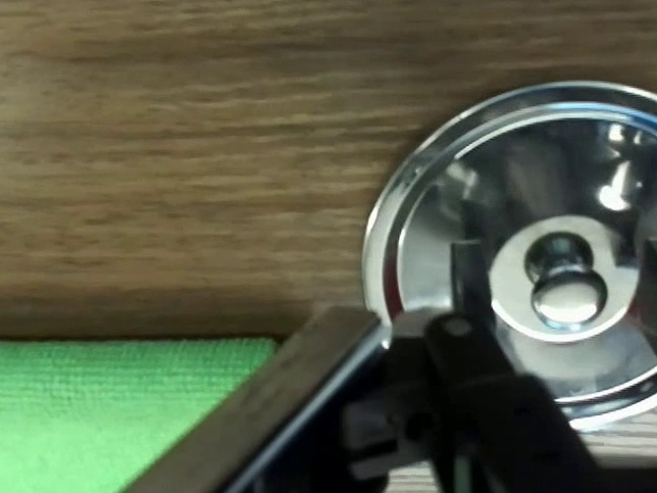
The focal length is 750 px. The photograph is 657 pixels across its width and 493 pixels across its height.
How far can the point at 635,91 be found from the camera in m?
0.156

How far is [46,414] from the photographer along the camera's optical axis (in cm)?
20.6

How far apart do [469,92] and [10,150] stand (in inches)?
4.26

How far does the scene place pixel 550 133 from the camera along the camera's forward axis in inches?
6.33

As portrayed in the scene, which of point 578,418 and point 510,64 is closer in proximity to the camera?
point 578,418

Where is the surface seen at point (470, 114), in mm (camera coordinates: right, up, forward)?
(32, 30, 164)

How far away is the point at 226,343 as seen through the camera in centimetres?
19.9

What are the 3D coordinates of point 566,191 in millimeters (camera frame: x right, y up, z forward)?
(55, 13, 167)

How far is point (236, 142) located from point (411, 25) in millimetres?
49

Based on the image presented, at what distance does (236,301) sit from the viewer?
0.200 meters

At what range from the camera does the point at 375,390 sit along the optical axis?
0.113m

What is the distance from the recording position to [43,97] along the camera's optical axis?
181 mm

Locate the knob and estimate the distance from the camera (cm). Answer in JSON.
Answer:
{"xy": [567, 298], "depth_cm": 13.6}

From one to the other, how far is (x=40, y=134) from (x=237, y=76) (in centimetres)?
4.9

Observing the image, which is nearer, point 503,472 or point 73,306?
point 503,472

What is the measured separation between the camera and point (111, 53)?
173 mm

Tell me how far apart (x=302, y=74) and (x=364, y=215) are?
0.122ft

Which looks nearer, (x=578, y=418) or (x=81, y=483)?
(x=578, y=418)
